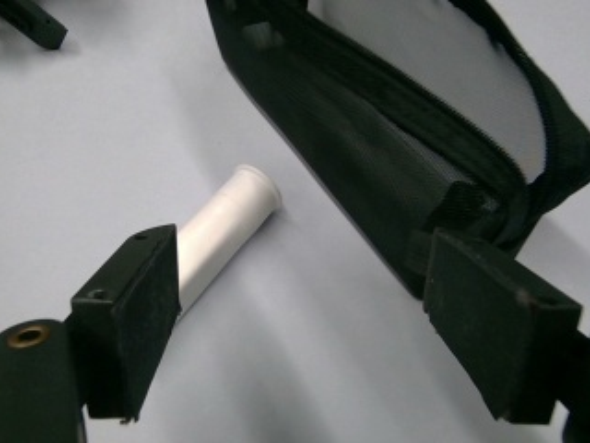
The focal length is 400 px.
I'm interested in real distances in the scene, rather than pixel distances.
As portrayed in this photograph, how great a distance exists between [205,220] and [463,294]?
105 mm

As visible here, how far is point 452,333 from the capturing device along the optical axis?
0.302ft

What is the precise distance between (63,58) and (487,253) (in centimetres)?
29.7

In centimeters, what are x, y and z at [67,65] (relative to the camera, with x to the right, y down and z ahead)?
(-15.7, -10.7, 26.2)

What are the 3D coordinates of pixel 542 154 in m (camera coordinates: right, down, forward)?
(0.077, -0.021, 0.131)

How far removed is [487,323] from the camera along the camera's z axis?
0.079m

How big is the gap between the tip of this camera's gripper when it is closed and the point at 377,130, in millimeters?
51

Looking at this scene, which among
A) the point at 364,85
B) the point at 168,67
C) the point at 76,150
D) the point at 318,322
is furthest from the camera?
the point at 168,67

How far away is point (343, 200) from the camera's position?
0.182 metres

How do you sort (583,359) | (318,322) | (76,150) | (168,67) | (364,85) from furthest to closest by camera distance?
(168,67)
(76,150)
(318,322)
(364,85)
(583,359)

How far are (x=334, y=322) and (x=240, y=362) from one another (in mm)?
40

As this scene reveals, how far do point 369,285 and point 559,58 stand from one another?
8.28 inches

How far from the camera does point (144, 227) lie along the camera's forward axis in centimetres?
18.7

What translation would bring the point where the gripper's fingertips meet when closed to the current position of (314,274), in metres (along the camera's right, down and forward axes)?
(0.008, 0.016, 0.062)

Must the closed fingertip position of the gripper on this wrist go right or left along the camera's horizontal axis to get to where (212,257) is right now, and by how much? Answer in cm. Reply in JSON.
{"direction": "left", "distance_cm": 3.3}

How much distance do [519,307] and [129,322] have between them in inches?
2.66

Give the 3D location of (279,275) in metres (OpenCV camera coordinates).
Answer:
(-0.007, 0.024, 0.174)

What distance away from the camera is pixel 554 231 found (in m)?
0.189

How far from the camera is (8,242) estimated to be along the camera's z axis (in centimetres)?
18.0

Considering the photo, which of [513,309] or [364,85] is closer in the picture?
[513,309]

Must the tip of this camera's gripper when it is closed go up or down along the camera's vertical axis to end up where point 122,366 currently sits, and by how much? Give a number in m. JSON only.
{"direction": "down", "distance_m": 0.019}

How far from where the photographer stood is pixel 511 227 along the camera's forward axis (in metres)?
0.128

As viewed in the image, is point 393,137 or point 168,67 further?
point 168,67

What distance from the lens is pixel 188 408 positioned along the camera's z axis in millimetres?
142

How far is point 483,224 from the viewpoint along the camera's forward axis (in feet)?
0.407

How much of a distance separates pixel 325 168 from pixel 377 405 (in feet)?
0.321
